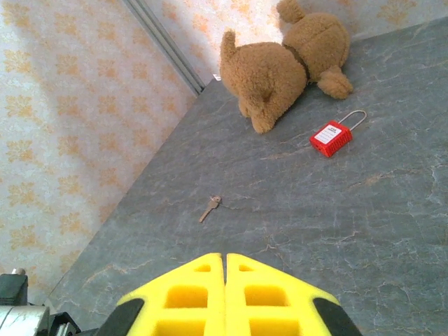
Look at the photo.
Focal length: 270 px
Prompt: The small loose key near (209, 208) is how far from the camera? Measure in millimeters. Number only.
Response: 461

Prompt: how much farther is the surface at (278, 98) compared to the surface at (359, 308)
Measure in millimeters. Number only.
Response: 225

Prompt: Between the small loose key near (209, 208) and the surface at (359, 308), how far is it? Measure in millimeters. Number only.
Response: 265

